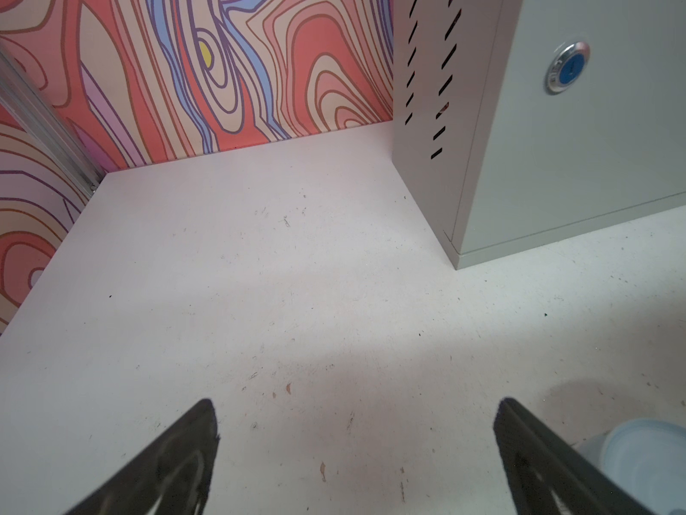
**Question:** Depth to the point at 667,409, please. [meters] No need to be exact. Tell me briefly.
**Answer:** Somewhere near 0.20 m.

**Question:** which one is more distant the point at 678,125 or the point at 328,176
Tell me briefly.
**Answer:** Farther: the point at 328,176

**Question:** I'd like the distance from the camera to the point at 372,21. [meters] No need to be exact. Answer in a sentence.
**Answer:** It's 0.45 m away.

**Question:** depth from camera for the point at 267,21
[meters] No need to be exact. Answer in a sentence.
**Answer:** The depth is 0.44 m.

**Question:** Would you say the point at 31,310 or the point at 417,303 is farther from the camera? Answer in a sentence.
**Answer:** That's the point at 31,310.

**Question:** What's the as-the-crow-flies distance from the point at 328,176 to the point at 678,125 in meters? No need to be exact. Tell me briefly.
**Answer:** Close to 0.37 m.

